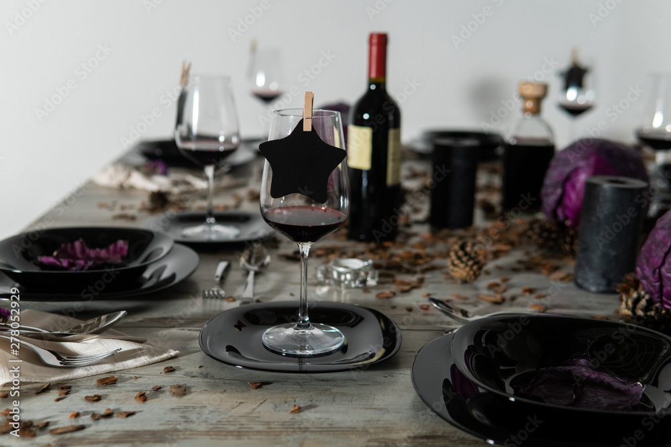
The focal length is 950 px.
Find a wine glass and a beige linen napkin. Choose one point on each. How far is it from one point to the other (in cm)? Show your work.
Wine glass: pixel (306, 229), depth: about 91.7 cm
Beige linen napkin: pixel (158, 181), depth: about 158.5 cm
Offset across the image: about 27.8 cm
Depth offset = 158.5 - 91.7 = 66.8 cm
Total distance = sqrt(offset across the image^2 + depth offset^2) = sqrt(27.8^2 + 66.8^2) = 72.4 cm
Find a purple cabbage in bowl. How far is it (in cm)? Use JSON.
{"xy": [582, 387], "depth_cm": 85.5}
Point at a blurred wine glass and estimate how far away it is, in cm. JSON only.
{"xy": [208, 140], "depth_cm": 126.5}
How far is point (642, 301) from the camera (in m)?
0.986
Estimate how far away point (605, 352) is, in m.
0.890
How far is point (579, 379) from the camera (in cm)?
85.9
